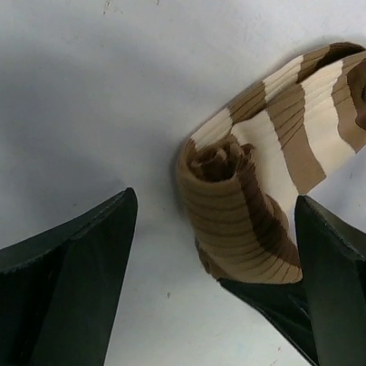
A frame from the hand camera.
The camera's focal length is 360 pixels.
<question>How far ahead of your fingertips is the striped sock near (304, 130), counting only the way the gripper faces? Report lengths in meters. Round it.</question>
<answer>0.06m</answer>
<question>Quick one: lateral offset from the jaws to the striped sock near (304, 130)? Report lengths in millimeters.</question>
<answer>Right by 48mm</answer>
